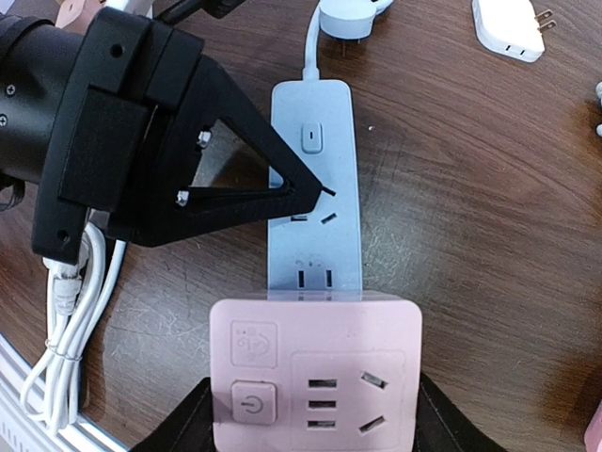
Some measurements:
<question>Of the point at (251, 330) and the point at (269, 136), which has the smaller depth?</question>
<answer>the point at (251, 330)</answer>
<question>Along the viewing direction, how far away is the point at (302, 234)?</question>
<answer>Around 0.153 m.</answer>
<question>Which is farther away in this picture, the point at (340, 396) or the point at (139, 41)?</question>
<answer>Probably the point at (340, 396).</answer>
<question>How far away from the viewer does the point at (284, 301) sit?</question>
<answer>Close to 0.082 m.</answer>
